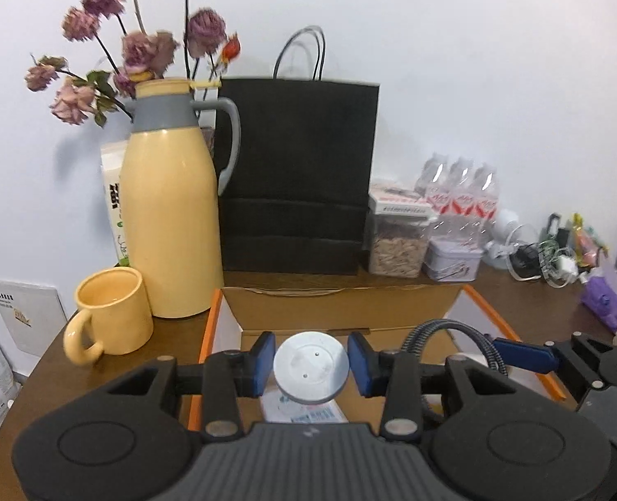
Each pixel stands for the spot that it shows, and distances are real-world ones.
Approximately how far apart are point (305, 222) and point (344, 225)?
6.6 cm

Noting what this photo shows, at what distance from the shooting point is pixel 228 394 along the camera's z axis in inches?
2.93

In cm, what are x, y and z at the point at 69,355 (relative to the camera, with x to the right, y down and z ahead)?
(-26.8, 11.4, 24.9)

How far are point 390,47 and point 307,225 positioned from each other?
1.283ft

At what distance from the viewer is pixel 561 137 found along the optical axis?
556 mm

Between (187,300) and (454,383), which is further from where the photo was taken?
(187,300)

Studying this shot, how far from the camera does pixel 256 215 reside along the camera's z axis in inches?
19.98

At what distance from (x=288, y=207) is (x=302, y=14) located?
38.3 cm

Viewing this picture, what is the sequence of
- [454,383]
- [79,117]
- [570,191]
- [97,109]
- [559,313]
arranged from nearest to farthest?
[454,383] → [79,117] → [97,109] → [559,313] → [570,191]

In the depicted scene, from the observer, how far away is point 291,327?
38.6cm

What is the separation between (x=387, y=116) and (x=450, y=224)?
255 mm

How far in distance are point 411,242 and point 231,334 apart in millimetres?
344

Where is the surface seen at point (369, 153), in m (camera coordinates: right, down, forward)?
(0.095, -0.154, 0.462)

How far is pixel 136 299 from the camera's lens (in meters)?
0.324

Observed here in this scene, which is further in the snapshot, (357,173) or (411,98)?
(411,98)

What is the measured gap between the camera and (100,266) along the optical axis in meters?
0.654

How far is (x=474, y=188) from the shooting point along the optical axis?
58.7 cm

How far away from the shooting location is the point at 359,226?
0.513m

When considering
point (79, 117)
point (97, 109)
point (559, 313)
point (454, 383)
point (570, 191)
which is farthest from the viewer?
point (570, 191)

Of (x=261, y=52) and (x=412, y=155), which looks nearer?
(x=261, y=52)

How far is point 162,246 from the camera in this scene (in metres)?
0.354

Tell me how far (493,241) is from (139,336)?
2.385 feet

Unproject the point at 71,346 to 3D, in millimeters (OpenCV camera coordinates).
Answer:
(-261, 102, 250)
